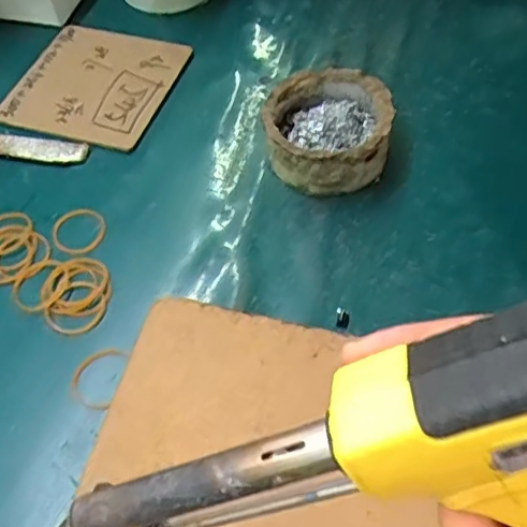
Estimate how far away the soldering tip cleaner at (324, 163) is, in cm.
40.7
